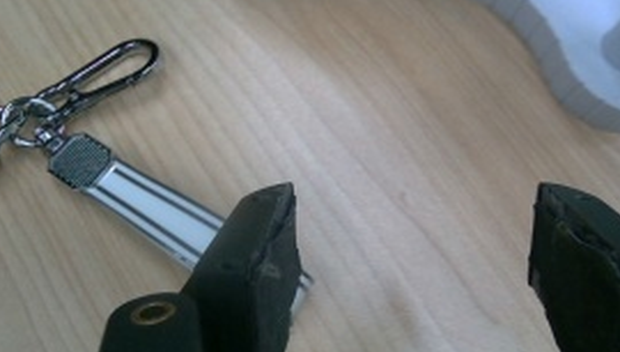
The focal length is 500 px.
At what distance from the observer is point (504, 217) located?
0.170 m

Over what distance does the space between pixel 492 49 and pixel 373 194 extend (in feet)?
0.260

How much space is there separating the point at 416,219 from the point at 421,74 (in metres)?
0.057

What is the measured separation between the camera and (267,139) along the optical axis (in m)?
0.178

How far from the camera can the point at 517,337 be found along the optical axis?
0.156 metres

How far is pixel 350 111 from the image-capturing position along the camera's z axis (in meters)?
0.182

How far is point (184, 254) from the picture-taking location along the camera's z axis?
0.153 metres

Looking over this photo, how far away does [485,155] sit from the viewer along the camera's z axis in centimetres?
17.8

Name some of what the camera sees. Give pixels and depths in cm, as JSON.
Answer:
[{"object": "striped metal strap tag", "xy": [148, 208], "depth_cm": 15.8}]

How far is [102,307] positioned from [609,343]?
0.141 metres

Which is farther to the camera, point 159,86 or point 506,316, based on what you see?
point 159,86

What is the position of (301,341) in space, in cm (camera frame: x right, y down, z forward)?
(-0.2, 5.2, 15.5)

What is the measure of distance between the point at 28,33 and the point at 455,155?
0.513 ft

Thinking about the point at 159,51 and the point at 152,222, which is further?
the point at 159,51

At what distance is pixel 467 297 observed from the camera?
16.0 cm

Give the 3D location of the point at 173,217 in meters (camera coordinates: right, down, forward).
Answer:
(-0.040, 0.013, 0.156)

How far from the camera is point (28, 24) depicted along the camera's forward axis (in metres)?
0.191

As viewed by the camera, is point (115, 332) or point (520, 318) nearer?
point (115, 332)
